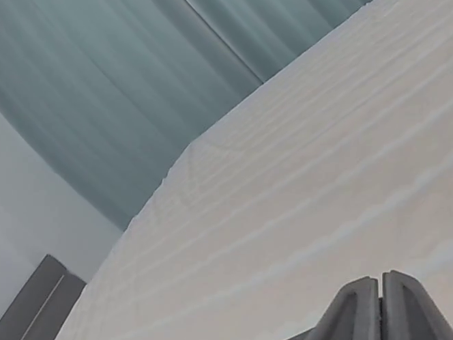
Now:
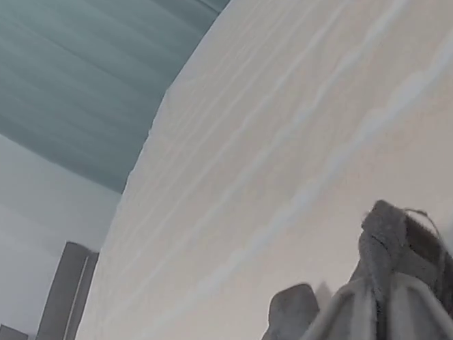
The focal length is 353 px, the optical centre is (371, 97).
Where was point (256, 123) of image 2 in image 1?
[310, 271]
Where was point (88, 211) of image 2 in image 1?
[78, 231]
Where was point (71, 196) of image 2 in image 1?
[65, 212]
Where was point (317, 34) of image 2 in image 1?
[399, 192]
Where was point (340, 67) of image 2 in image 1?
[434, 258]
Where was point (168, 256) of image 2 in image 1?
out of view
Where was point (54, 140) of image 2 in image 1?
[64, 153]
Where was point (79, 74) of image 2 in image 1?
[108, 98]
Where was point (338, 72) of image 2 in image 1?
[432, 265]
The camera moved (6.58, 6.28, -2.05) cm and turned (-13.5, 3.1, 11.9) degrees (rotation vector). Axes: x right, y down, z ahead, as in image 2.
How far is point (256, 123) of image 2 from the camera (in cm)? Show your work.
In image 1: (310, 271)
Lens distortion: too large to triangulate
Depth ≈ 32.4 cm
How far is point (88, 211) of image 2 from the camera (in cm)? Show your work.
In image 1: (78, 231)
Lens distortion: too large to triangulate
Depth ≈ 189.9 cm
